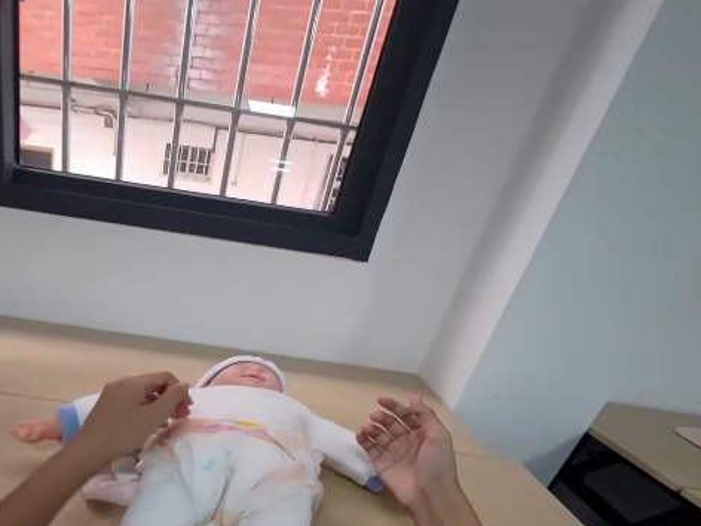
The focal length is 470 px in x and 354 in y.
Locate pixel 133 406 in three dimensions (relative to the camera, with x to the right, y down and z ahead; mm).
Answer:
(-170, 146, 332)

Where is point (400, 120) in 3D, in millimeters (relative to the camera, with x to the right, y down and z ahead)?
(71, -295, 922)

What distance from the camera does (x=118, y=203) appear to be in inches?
35.06

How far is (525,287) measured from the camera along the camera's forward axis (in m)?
0.82

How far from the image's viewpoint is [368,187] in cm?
94.3

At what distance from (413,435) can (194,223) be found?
26.72 inches

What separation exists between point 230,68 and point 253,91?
51.1 centimetres

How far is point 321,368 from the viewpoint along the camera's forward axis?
0.98 metres

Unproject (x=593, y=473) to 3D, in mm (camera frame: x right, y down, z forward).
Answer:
(551, 624, 1046)

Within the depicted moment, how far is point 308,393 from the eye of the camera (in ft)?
2.78

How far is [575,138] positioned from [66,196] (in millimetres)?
830

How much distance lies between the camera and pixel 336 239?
95.1cm

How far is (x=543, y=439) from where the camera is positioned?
0.89 m

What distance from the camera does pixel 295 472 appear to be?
0.36 m

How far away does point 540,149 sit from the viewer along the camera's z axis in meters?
0.90
